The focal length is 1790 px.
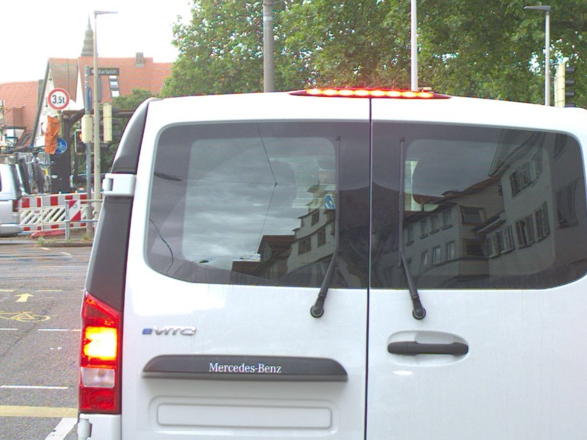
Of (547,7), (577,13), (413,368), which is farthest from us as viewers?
(577,13)

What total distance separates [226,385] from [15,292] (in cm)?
1837

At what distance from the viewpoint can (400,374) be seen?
542 cm

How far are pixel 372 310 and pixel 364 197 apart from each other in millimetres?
348

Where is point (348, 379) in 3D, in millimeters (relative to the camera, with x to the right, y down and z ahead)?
(169, 484, 5436)

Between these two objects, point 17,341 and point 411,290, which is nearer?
point 411,290

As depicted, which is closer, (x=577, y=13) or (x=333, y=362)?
(x=333, y=362)

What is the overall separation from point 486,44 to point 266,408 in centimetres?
4944

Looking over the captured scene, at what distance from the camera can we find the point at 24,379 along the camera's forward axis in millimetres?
14073

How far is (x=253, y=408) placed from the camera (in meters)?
5.44

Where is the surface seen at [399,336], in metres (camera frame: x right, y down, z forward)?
(0.32, 0.35, 5.41)

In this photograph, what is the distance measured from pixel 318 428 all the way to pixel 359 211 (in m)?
0.68

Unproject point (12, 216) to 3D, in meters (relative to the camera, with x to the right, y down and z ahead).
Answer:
(-6.49, -0.08, 41.58)

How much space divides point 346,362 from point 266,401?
0.89 ft

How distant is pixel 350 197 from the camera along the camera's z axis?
5.48 m

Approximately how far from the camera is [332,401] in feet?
17.8

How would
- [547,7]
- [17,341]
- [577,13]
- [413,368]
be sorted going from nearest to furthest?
[413,368] → [17,341] → [547,7] → [577,13]

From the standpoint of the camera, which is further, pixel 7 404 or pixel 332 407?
pixel 7 404

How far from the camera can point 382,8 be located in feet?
160

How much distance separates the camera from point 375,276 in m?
5.47

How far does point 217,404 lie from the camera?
5.49m

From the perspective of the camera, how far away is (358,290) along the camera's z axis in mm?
5481

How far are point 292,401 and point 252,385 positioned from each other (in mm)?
131
